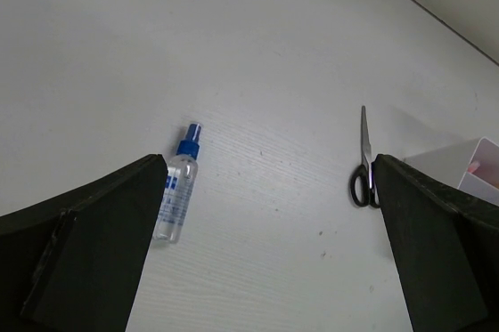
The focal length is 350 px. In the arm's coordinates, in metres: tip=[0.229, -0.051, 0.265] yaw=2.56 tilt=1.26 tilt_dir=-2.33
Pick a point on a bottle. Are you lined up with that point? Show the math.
Bottle: at (183, 166)
Going straight down, the gripper lands at: (163, 208)
Gap right in the image ≈ 0.015 m
Gap up in the image ≈ 0.043 m
Image right, in the arm's axes = (cos(yaw), sin(yaw)) = (cos(2.56), sin(2.56)) = (-0.836, 0.549)
Image up, in the arm's axes = (-sin(yaw), cos(yaw)) = (-0.549, -0.836)
Move = gap right × image right + gap up × image up = 0.015 × (-0.836, 0.549) + 0.043 × (-0.549, -0.836) = (-0.036, -0.028) m
New position = tip + move = (0.229, -0.051) + (-0.036, -0.028) = (0.193, -0.079) m
Distance to move = √((-0.036)² + (-0.028)²) = 0.046 m
Lined up (within 0.02 m)? 0.046 ≥ 0.02, so no
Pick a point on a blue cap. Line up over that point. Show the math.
Blue cap: at (188, 147)
Going straight down, the gripper lands at: (163, 208)
Gap right in the image ≈ 0.017 m
Gap up in the image ≈ 0.064 m
Image right, in the arm's axes = (cos(yaw), sin(yaw)) = (cos(2.56), sin(2.56)) = (-0.836, 0.549)
Image up, in the arm's axes = (-sin(yaw), cos(yaw)) = (-0.549, -0.836)
Move = gap right × image right + gap up × image up = 0.017 × (-0.836, 0.549) + 0.064 × (-0.549, -0.836) = (-0.049, -0.044) m
New position = tip + move = (0.229, -0.051) + (-0.049, -0.044) = (0.180, -0.095) m
Distance to move = √((-0.049)² + (-0.044)²) = 0.066 m
Lined up before the move (within 0.02 m)? 0.066 ≥ 0.02, so no
